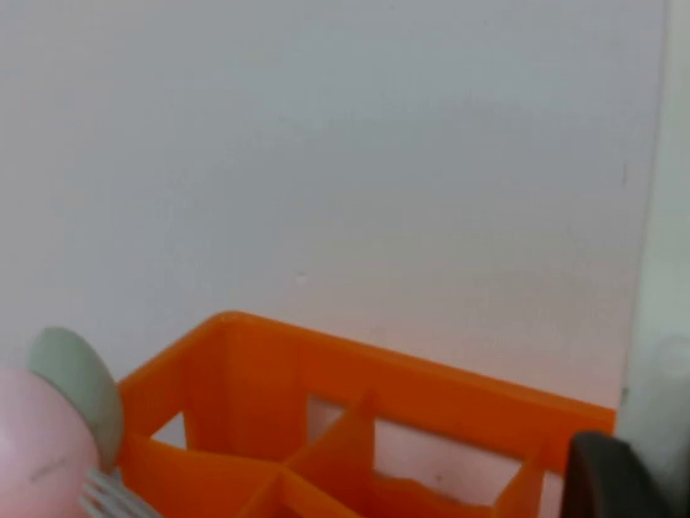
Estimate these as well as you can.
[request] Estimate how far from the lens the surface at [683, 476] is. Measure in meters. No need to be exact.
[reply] Roughly 0.12 meters from the viewpoint.
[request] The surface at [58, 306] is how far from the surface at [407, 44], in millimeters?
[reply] Roughly 240 millimeters in a straight line.
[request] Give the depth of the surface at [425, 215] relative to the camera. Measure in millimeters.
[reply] The surface at [425, 215] sits about 273 millimeters away.
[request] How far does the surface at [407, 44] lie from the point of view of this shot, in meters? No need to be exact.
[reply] 0.25 meters, roughly.
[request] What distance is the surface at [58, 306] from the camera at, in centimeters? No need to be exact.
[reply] 39 centimeters from the camera.
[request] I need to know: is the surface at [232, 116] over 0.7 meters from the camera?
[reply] No.
